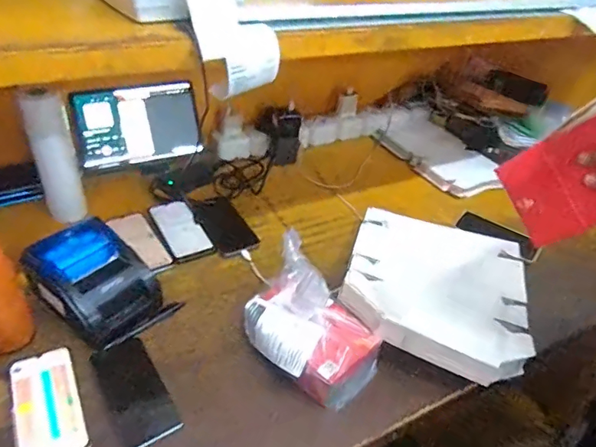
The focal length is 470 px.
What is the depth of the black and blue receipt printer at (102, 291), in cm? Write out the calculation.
Edges: (48, 235), (140, 332)
Real span ≈ 20.5 cm
Span in pixels = √((140 - 48)² + (332 - 235)²) = 134 px
Depth = focal length × real span / span in pixels = 470 × 20.5 / 134 = 71.9 cm
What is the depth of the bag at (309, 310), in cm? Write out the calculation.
Edges: (289, 228), (337, 410)
Real span ≈ 25.9 cm
Span in pixels = √((337 - 289)² + (410 - 228)²) = 188 px
Depth = focal length × real span / span in pixels = 470 × 25.9 / 188 = 64.8 cm
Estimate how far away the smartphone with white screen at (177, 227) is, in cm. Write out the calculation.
Edges: (165, 203), (196, 256)
Real span ≈ 11.7 cm
Span in pixels = √((196 - 165)² + (256 - 203)²) = 61 px
Depth = focal length × real span / span in pixels = 470 × 11.7 / 61 = 90.1 cm
